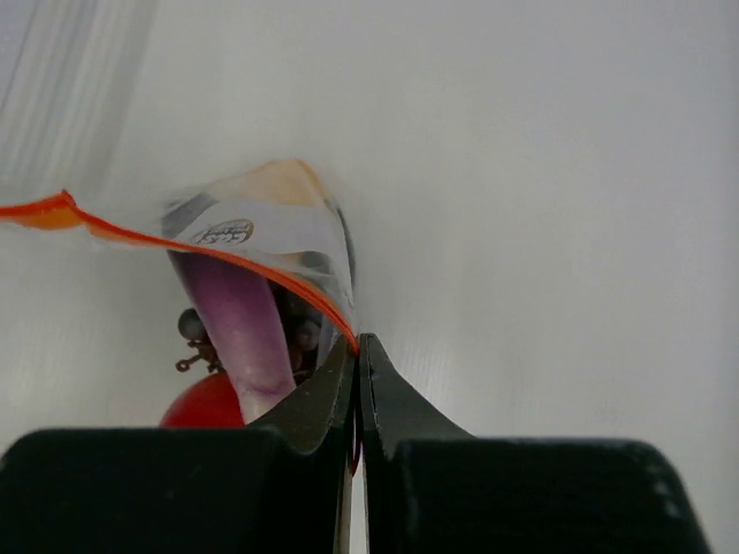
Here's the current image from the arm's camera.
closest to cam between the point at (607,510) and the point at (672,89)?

the point at (607,510)

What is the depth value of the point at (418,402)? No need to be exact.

9 cm

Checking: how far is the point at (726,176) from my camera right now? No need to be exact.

47 cm

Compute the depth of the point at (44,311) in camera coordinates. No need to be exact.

35 cm

